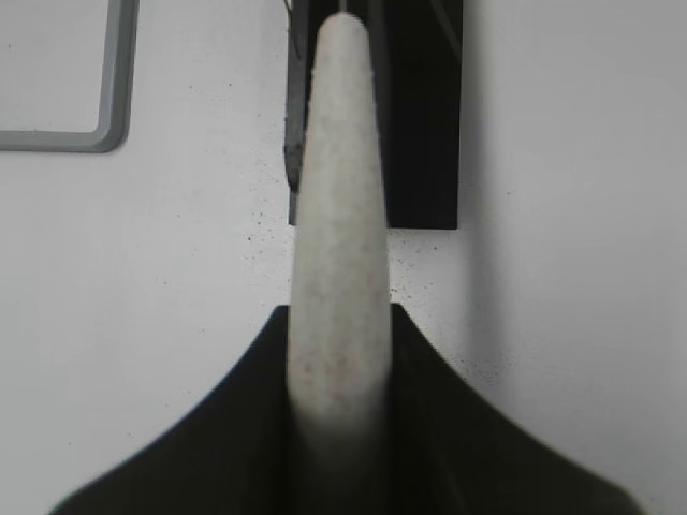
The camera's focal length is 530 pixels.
How far back from the lens is pixel (526, 86)? Answer in a sentence.

The image puts pixel (526, 86) at a depth of 23.8 cm.

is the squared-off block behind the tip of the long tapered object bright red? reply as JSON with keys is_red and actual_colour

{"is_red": false, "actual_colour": "black"}

Estimate the distance between the camera and pixel (136, 150). Answer in a sentence.

Relative to the camera, pixel (136, 150) sits at a depth of 26.5 cm.

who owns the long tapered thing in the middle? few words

can't tell from the photo

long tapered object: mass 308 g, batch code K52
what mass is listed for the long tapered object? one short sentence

Its listed mass is 308 g.

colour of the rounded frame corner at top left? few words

grey

What's the distance to pixel (215, 399) from the camera position? Answer in a sentence.

From where the picture was taken, pixel (215, 399) is about 8.1 cm away.

